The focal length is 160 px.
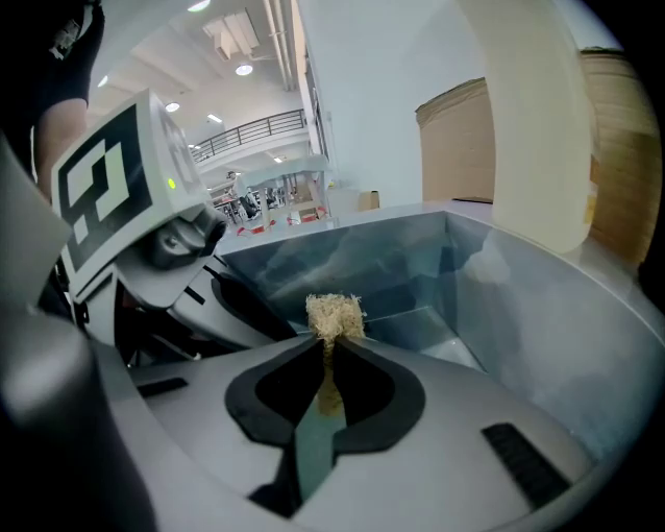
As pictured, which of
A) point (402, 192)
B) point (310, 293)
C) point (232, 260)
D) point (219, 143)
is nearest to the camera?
point (232, 260)

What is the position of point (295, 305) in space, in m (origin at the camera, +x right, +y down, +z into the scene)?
(-0.042, 0.045, 0.174)

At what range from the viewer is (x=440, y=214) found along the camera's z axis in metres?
0.139

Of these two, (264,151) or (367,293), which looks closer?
(367,293)

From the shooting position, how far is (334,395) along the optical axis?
0.109 metres

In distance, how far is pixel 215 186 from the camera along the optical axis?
513.9cm

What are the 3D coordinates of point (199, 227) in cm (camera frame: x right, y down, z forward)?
(-8.3, -2.3, 7.9)

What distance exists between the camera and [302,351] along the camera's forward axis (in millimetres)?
85

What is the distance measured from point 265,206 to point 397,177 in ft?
2.921

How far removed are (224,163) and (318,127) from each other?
374.2 centimetres

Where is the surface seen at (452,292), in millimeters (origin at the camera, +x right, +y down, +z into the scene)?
(138, 32, 153)

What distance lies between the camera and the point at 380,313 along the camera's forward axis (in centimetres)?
19.7

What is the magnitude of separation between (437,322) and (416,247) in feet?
0.350

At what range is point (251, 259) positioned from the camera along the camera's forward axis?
0.467ft

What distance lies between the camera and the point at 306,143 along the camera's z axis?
478.2 centimetres

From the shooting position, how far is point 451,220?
133 mm

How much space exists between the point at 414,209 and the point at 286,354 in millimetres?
180

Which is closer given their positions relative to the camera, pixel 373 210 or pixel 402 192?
pixel 373 210

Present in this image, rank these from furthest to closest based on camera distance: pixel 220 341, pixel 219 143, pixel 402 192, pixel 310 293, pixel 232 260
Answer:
pixel 219 143 > pixel 402 192 > pixel 310 293 > pixel 232 260 > pixel 220 341

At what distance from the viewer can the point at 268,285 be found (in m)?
0.158

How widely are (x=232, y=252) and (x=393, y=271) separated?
0.550 ft

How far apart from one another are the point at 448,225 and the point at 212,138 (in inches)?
295.25

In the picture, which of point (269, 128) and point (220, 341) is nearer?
point (220, 341)
